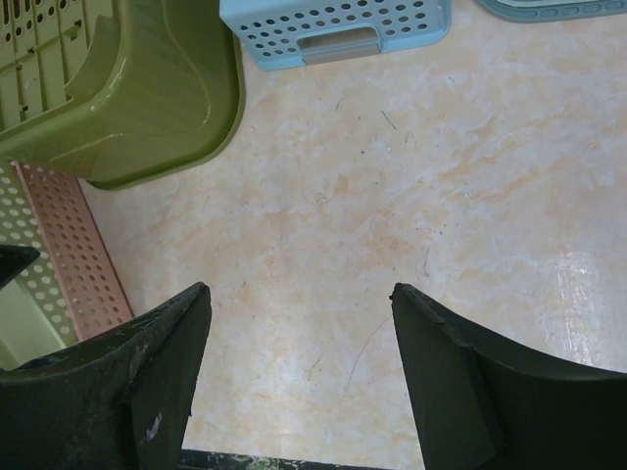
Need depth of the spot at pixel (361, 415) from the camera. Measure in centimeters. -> 37.1 centimetres.
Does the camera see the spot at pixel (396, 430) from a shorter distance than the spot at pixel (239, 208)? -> Yes.
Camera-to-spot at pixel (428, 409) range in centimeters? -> 10.8 centimetres.
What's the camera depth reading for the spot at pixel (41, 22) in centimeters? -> 34.7 centimetres.
